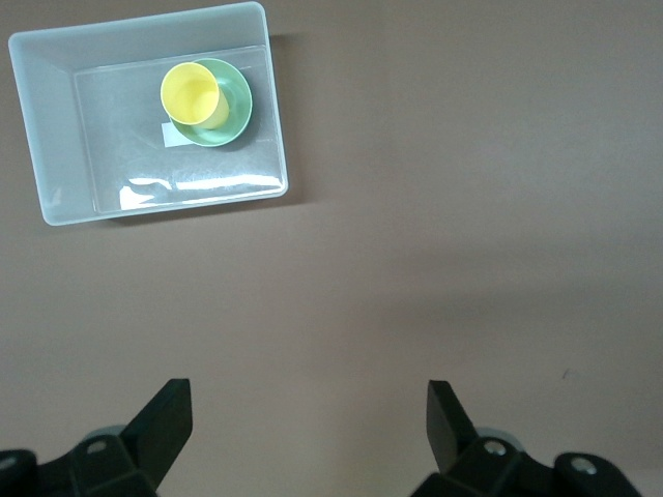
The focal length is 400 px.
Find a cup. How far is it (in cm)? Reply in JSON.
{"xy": [194, 100], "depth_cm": 53.3}
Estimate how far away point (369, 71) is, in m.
0.594
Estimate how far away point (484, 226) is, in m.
0.614
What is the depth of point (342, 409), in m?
0.639
